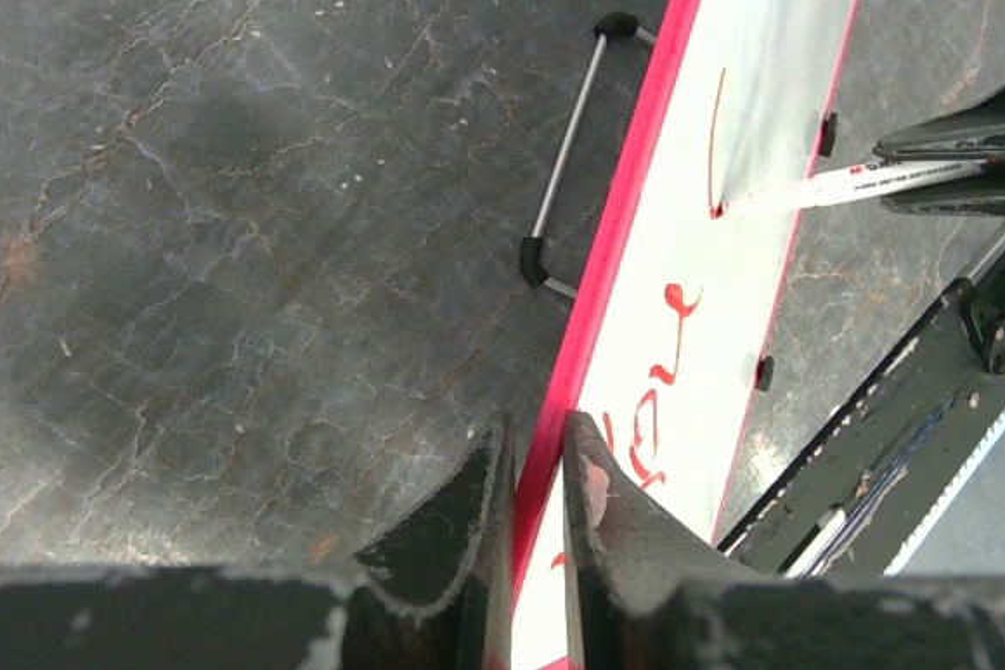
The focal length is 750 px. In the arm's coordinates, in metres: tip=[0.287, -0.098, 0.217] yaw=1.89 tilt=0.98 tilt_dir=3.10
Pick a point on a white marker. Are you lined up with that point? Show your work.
White marker: at (860, 182)
Spot straight below the gripper: (323, 381)
Error right in the image ≈ 0.118 m
Error up in the image ≈ 0.064 m
Image right, in the arm's axes = (cos(yaw), sin(yaw)) = (cos(1.89), sin(1.89)) = (-0.314, 0.949)
Image up, in the arm's axes = (-sin(yaw), cos(yaw)) = (-0.949, -0.314)
Move = error right × image right + error up × image up = 0.118 × (-0.314, 0.949) + 0.064 × (-0.949, -0.314) = (-0.098, 0.092) m
Goal = tip + move = (0.287, -0.098) + (-0.098, 0.092) = (0.189, -0.006) m
Distance to move = √((-0.098)² + 0.092²) = 0.134 m
Lined up (within 0.02 m)? 0.134 ≥ 0.02, so no
